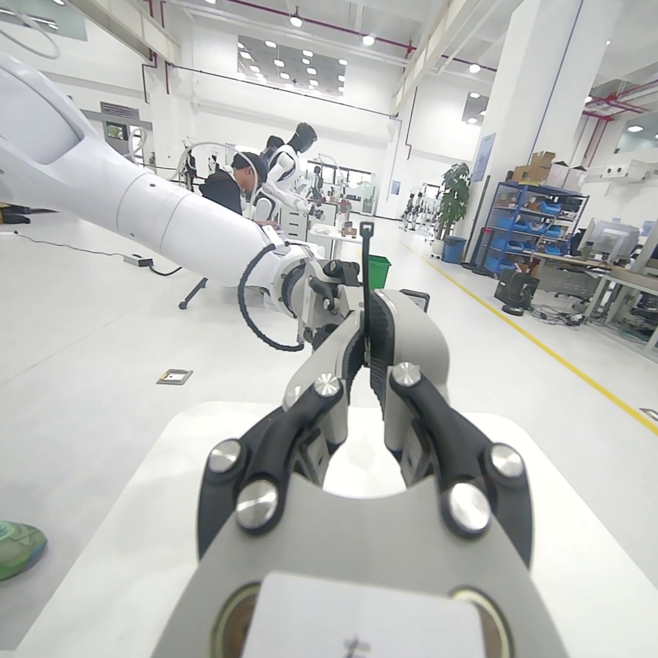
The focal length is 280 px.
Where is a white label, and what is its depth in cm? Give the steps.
Position in the image: (366, 618)
Endpoints: (253, 616), (479, 616)
Size in the image = 479 - 253 = 226 px
Physical size ≈ 3.4 cm
Depth = focal length * physical size / size in the image = 280 * 3.4 / 226 = 4.2 cm
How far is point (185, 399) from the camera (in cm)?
133.1
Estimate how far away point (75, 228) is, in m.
3.38
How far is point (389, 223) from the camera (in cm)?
651.0
